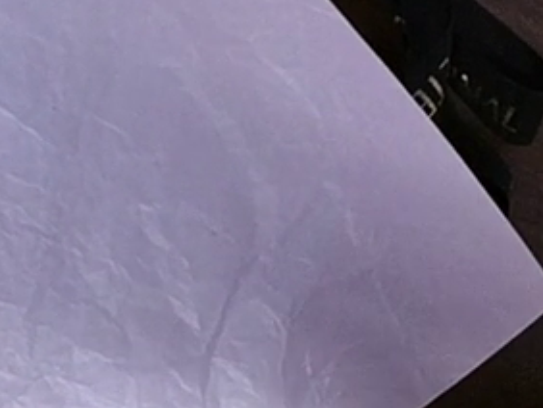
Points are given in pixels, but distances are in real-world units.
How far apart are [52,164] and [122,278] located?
0.143 ft

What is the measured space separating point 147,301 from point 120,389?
0.030 meters

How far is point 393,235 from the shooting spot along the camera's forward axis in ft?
0.713

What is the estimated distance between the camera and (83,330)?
0.654 ft

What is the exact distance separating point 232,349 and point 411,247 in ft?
0.222

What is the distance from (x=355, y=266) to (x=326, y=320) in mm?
20

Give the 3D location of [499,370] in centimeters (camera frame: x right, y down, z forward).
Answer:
(8.7, 6.2, 23.1)

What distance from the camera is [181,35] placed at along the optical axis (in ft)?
0.717

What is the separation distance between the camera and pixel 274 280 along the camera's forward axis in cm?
21.2

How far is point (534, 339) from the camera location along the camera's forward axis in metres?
0.236

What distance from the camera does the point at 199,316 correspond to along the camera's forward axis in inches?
8.16

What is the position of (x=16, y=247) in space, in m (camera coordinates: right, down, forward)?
(-0.081, 0.014, 0.198)

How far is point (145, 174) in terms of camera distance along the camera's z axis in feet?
0.691

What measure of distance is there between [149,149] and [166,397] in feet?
0.267

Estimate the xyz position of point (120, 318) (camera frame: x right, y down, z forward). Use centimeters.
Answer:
(-4.8, 3.7, 20.3)

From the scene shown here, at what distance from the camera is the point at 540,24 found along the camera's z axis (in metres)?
0.257

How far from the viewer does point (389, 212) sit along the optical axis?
218mm

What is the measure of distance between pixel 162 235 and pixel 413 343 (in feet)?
0.293
